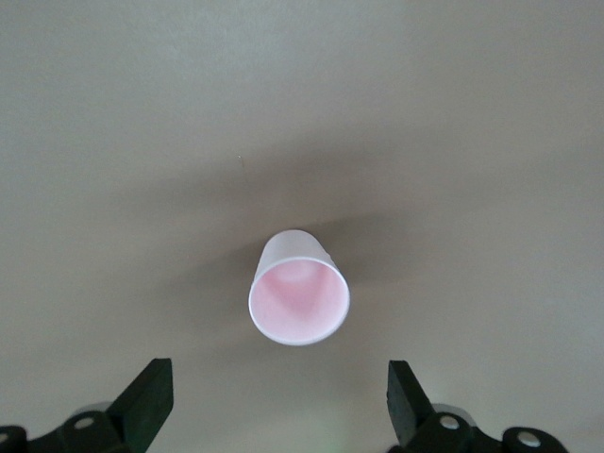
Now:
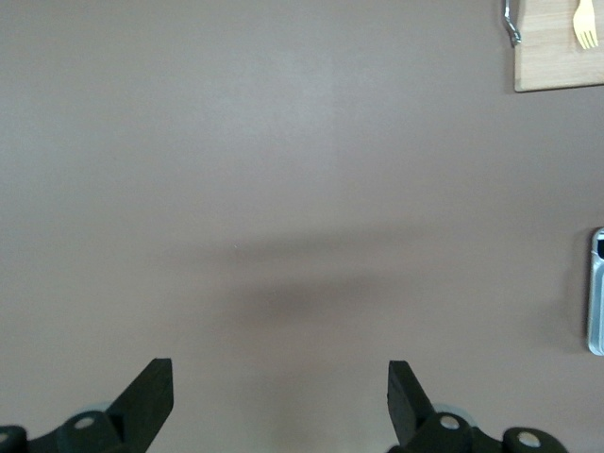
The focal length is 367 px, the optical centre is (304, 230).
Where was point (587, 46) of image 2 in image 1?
out of view
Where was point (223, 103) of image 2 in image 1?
out of view
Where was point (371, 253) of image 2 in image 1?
[470, 124]
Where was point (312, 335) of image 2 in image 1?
[387, 276]
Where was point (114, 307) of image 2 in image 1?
[58, 298]
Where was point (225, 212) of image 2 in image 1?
[206, 94]
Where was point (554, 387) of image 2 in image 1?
out of view
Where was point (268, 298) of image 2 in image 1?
[310, 233]
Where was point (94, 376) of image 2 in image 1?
[63, 402]
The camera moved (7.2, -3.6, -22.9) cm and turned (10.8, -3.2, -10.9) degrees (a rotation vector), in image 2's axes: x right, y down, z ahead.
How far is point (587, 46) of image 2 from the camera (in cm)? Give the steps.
In image 1: out of view, so can't triangulate
Depth ≈ 48.4 cm
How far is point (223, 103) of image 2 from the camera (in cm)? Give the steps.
In image 1: out of view, so can't triangulate
Depth ≈ 50.3 cm
